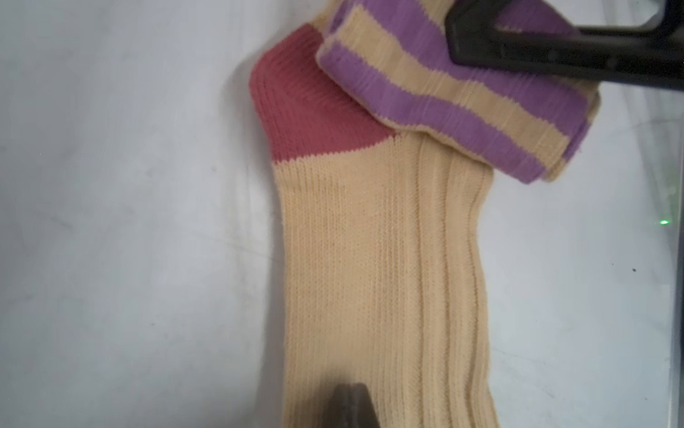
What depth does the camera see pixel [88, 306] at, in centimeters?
8.2 cm
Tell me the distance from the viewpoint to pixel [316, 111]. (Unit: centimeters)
10.6 cm
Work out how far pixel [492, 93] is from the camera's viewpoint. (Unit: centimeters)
10.5 cm
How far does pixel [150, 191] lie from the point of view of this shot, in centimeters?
9.3 cm
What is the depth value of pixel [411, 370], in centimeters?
10.3 cm
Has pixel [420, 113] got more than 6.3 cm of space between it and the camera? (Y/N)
Y
